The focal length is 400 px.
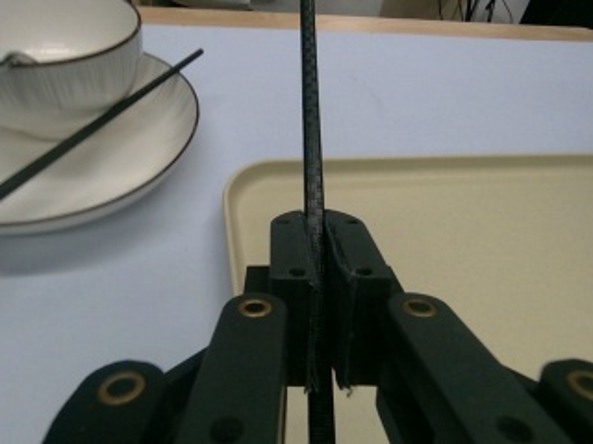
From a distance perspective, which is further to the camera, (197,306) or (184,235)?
(184,235)

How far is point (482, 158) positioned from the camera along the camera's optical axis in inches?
11.49

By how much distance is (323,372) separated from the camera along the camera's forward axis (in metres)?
0.080

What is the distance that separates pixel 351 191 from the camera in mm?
263

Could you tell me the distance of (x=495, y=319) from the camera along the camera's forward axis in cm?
21.5

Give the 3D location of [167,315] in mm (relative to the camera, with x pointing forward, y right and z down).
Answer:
(189, -62, 45)

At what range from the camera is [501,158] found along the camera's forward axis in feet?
0.969

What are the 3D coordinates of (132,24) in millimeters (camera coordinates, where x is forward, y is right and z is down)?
(239, -101, -121)

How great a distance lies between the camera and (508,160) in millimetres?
298

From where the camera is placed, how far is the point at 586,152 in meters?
0.315

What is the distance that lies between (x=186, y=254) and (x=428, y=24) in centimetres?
45.1

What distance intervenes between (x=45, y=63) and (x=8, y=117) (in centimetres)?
4.2

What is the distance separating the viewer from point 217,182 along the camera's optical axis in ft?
0.832

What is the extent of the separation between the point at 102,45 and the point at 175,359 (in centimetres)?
21.4

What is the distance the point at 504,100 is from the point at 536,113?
29mm

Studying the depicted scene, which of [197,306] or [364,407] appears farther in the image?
[197,306]

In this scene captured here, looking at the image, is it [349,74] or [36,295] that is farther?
[349,74]
